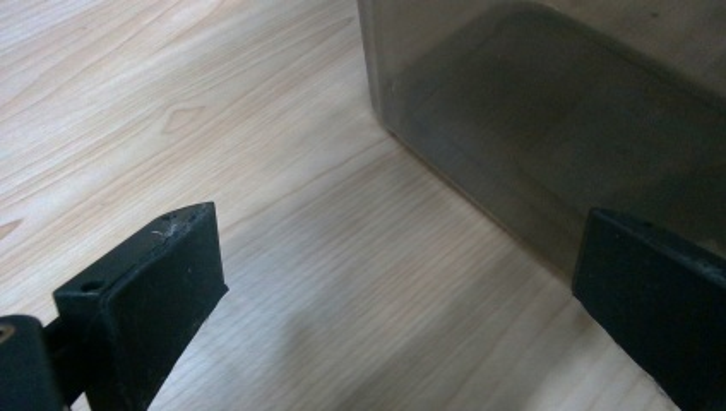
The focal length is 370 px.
**Question:** Pixel column 690, row 322 — depth?
(1) 1.7 inches
(2) 0.8 inches
(3) 1.1 inches
(4) 2.5 inches
**Answer:** (4) 2.5 inches

**Question:** Could you estimate how far pixel column 220, row 93 is from the camera?
(1) 1.8 inches
(2) 6.8 inches
(3) 4.4 inches
(4) 2.9 inches
**Answer:** (2) 6.8 inches

**Question:** How far from the camera would you say pixel column 156, row 268 is?
(1) 2.6 inches
(2) 4.1 inches
**Answer:** (1) 2.6 inches

**Question:** Distance of pixel column 24, row 144 from the lens?
(1) 3.2 inches
(2) 12.8 inches
(3) 6.4 inches
**Answer:** (3) 6.4 inches

**Question:** how far away is pixel column 483, row 199 from the camera in this shot
(1) 3.4 inches
(2) 5.6 inches
**Answer:** (2) 5.6 inches

